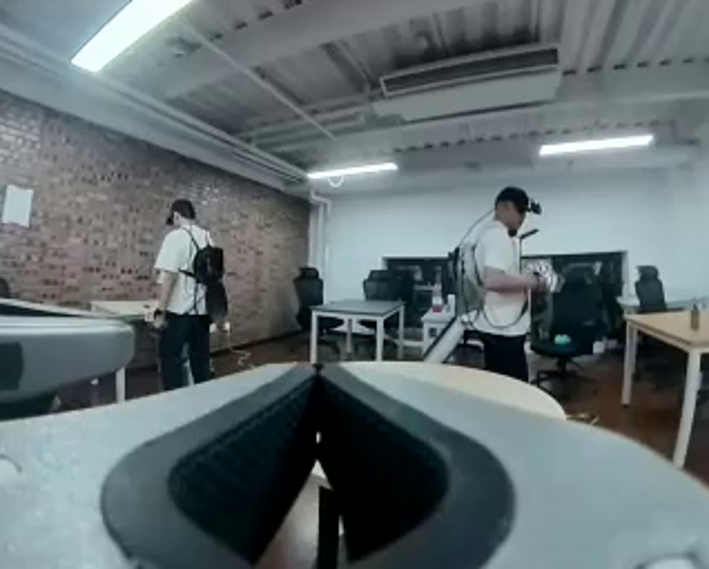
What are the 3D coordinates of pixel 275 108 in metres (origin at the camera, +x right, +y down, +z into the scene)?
(-0.857, -1.897, 3.244)

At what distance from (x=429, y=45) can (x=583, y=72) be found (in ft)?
5.340

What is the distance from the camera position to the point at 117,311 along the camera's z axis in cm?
240.3

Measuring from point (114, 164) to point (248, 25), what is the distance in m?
1.807

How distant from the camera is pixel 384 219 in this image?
17.700 feet

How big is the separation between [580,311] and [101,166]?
4.807 metres

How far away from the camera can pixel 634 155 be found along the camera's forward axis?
3.430m

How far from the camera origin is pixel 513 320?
1.873 metres

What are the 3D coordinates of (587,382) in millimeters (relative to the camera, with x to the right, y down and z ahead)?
(2328, 1082, 3159)

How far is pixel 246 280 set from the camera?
444.0 cm

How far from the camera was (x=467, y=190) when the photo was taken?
4828 millimetres

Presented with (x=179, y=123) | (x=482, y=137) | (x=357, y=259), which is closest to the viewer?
(x=179, y=123)

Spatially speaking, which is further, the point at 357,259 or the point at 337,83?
the point at 357,259

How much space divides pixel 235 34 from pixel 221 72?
0.321 m

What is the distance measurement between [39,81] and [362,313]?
3.651 m

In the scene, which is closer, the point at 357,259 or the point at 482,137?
the point at 482,137

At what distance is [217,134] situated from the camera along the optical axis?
3.040 m

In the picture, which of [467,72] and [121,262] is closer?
[467,72]

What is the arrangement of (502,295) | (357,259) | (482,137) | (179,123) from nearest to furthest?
(502,295), (179,123), (482,137), (357,259)

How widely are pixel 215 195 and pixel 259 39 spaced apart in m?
2.233

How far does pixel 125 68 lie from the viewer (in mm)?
2273

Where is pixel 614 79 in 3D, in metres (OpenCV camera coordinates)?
(2.534, -1.751, 2.385)

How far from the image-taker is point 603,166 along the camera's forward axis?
363.0 centimetres
